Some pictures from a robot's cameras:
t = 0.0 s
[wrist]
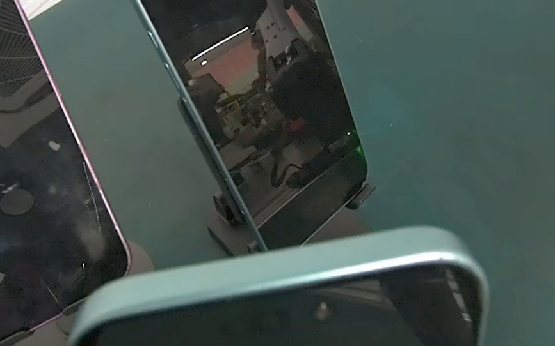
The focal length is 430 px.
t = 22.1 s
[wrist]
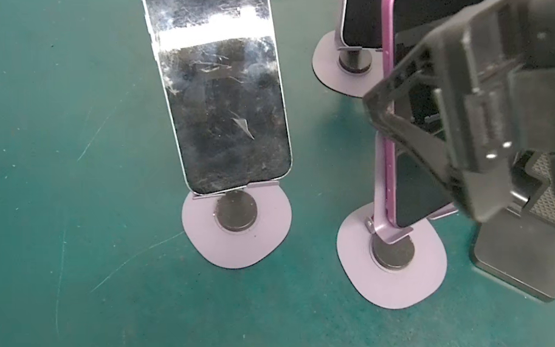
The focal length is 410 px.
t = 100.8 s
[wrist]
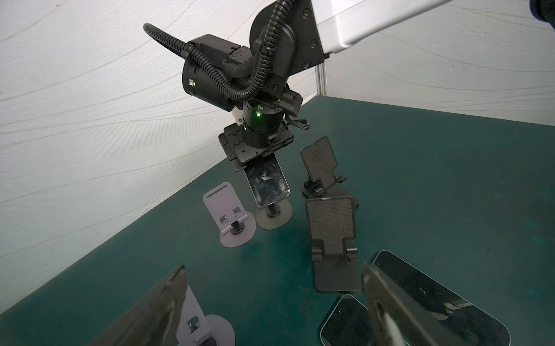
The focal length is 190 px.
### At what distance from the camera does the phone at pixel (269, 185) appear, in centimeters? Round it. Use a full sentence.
In this image, the depth of the phone at pixel (269, 185) is roughly 38 cm.

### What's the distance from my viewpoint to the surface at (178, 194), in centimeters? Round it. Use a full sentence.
The surface at (178, 194) lies at roughly 58 cm from the camera.

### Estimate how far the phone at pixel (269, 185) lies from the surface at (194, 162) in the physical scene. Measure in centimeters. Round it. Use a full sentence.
The distance separating the surface at (194, 162) and the phone at pixel (269, 185) is roughly 33 cm.

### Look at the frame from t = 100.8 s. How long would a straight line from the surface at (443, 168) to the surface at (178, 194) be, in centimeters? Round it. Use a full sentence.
Taking depth into account, the surface at (443, 168) and the surface at (178, 194) are 67 cm apart.

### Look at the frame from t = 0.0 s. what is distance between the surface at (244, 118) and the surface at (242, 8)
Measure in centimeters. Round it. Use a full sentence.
distance from the surface at (244, 118) to the surface at (242, 8) is roughly 4 cm

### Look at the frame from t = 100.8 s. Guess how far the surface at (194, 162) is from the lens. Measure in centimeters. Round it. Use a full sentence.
The range from the camera to the surface at (194, 162) is 61 cm.

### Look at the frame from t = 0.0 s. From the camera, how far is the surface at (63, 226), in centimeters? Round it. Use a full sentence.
The depth of the surface at (63, 226) is 19 cm.

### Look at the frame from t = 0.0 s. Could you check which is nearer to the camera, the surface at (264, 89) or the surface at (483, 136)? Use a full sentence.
Of the two, the surface at (264, 89) and the surface at (483, 136), the one nearest the camera is the surface at (264, 89).

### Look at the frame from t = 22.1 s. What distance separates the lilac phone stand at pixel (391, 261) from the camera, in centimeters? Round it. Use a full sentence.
The image puts the lilac phone stand at pixel (391, 261) at a depth of 31 cm.

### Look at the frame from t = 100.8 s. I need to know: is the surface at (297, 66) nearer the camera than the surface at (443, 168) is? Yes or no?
Yes.

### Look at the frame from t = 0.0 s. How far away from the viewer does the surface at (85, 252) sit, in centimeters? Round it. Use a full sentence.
Seen from the camera, the surface at (85, 252) lies at a depth of 19 cm.

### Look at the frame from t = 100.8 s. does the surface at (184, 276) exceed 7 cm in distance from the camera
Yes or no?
Yes.

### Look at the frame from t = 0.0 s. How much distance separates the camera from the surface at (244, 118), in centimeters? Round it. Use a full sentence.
The surface at (244, 118) lies at roughly 18 cm from the camera.

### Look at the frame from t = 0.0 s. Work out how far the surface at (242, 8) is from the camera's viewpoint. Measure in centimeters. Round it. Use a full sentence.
In camera coordinates, the surface at (242, 8) has a depth of 16 cm.

